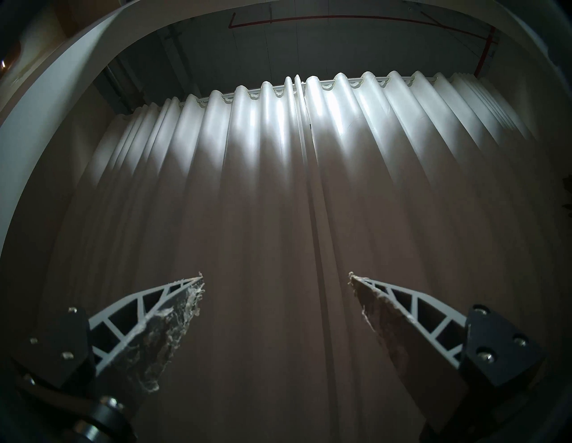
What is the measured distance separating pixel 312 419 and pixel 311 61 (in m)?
4.17

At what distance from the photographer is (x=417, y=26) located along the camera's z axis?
2.56 metres

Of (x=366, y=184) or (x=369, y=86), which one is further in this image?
(x=369, y=86)

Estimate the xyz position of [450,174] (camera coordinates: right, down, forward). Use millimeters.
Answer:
(978, -265, 1145)

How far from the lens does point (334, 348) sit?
78.8 cm

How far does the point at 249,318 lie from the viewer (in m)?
0.91

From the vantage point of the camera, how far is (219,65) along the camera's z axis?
3.24 metres

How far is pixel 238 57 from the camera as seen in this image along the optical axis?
3.13 meters

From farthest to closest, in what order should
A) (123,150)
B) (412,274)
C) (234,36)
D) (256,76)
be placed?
(256,76) → (234,36) → (123,150) → (412,274)

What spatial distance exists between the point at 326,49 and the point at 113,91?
298.9 cm

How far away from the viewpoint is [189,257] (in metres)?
1.05

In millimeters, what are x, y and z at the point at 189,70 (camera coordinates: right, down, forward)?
(-1529, -2471, 3245)

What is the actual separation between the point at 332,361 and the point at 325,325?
0.453 feet

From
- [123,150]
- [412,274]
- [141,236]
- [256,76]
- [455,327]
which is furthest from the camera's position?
[256,76]

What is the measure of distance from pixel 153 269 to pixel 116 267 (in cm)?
22.9

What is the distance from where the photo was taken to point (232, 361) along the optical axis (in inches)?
32.17

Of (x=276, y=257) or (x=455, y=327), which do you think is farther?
(x=276, y=257)

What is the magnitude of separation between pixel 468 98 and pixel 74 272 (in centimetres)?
307.4

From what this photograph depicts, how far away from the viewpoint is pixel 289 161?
4.255 feet

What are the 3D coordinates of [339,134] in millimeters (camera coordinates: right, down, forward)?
(375, -563, 1392)

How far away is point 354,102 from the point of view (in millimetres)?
1476

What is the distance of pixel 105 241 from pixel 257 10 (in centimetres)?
335.7

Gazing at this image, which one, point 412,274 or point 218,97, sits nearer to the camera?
point 412,274
